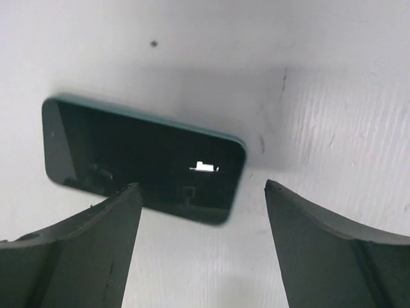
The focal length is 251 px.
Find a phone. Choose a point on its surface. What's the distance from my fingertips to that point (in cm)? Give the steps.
Where the fingertips would meet: pixel (203, 187), depth ~ 14.9 cm
Phone: pixel (144, 160), depth ~ 18.0 cm
Forward = object depth - fingertip depth = 18.0 - 14.9 = 3.1 cm
Right of the fingertips ~ -4.3 cm
Down from the fingertips ~ -1.5 cm
Total distance = sqrt(forward**2 + right**2 + down**2) = sqrt(3.1**2 + (-4.3)**2 + (-1.5)**2) = 5.5 cm
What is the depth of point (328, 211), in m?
0.095
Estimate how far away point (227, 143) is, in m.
0.168
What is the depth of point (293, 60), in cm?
14.7
